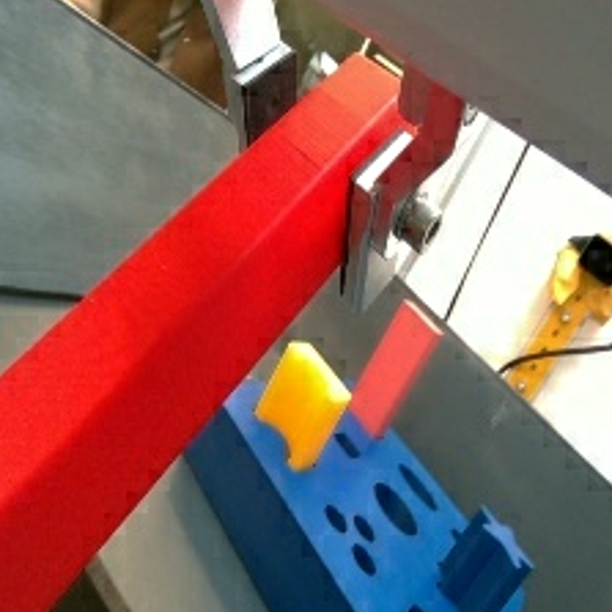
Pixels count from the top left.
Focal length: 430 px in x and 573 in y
Operator: Depth of point <133, 484> from the viewer, in centimetres?
Robot: About 9.6 centimetres
Operator: In terms of depth, which comes first from the camera: point <26, 552> or point <322, 144>?
Robot: Point <26, 552>
Operator: Check which of point <292, 492> and point <536, 558> is farther from the camera.
Robot: Point <536, 558>
Operator: Tell me the distance from the camera to point <487, 402>. Report lengths in centimetres.
Robot: About 50.5 centimetres
Operator: From where this photo was taken, how far away is point <481, 286>, in centimetres?
Robot: About 62.3 centimetres
